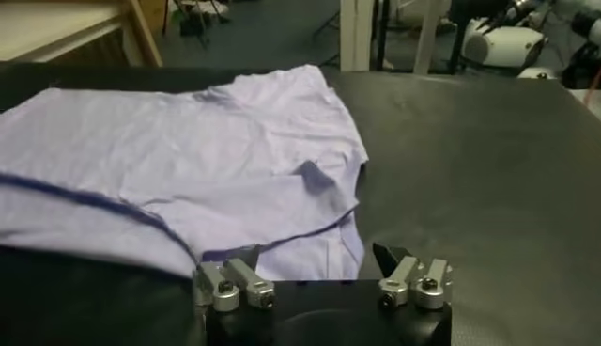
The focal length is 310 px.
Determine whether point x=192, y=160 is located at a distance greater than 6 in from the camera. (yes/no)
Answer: yes
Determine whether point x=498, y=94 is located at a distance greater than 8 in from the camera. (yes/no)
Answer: yes
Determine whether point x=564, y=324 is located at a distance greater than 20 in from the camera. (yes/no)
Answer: no
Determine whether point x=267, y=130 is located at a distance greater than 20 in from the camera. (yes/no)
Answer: no
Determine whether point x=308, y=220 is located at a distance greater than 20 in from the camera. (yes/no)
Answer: no
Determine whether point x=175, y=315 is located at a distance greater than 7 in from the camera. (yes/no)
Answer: yes
